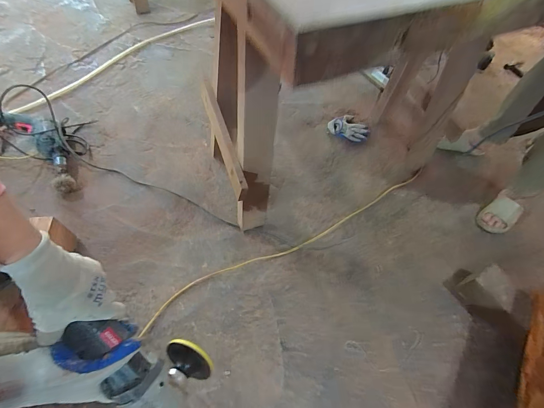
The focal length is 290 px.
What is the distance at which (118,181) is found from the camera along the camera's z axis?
0.977 metres

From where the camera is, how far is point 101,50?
53.02 inches

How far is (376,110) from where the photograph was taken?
46.38 inches

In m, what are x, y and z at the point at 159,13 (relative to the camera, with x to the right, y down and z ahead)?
(-0.621, -1.054, 1.581)

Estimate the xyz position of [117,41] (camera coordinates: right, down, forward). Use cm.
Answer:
(-74.8, -79.1, 138.6)

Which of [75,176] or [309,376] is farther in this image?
[75,176]

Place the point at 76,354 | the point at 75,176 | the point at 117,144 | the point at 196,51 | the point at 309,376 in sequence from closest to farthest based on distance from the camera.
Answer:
the point at 76,354, the point at 309,376, the point at 75,176, the point at 117,144, the point at 196,51

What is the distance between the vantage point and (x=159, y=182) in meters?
0.985

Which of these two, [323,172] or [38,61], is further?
[38,61]

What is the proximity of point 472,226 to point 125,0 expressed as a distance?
2.025m

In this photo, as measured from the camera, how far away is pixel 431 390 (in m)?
0.714

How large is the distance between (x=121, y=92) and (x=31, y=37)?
62.3cm

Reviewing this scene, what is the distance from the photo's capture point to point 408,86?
109.1 centimetres

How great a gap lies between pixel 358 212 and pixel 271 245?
1.061ft

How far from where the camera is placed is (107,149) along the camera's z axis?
1.046m

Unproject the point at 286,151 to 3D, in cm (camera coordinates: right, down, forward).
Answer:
(5.7, -20.6, 111.0)

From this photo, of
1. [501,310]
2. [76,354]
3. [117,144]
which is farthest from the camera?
[117,144]

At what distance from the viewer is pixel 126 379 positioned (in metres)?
0.392

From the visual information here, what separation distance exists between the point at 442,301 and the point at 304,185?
0.552 m

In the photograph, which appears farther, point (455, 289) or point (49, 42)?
point (49, 42)

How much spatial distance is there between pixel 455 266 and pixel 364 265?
298 millimetres

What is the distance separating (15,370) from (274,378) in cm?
53.7

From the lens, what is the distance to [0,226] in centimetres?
31.4
